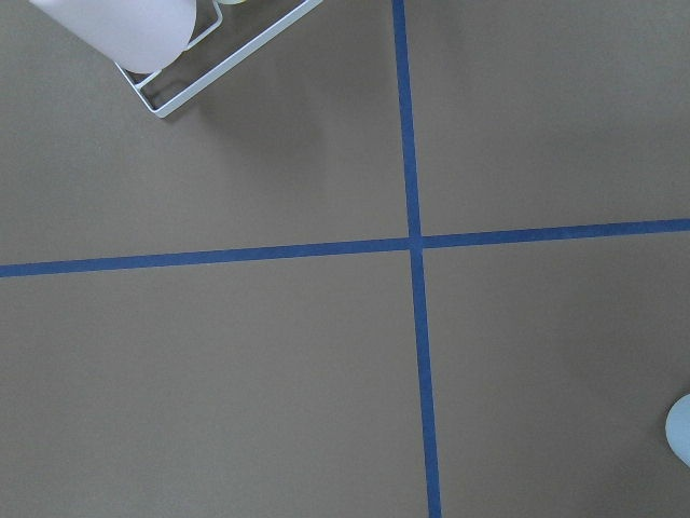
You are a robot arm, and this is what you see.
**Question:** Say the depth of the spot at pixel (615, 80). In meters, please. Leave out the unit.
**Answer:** 0.400

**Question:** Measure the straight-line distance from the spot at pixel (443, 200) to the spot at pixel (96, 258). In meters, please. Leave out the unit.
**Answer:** 0.293

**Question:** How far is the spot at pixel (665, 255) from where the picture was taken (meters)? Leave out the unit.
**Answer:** 0.391

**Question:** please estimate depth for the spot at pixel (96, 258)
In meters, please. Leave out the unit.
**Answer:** 0.422

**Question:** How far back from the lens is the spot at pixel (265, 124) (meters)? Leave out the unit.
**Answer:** 0.417

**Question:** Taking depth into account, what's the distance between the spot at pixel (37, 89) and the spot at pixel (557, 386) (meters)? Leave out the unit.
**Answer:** 0.501

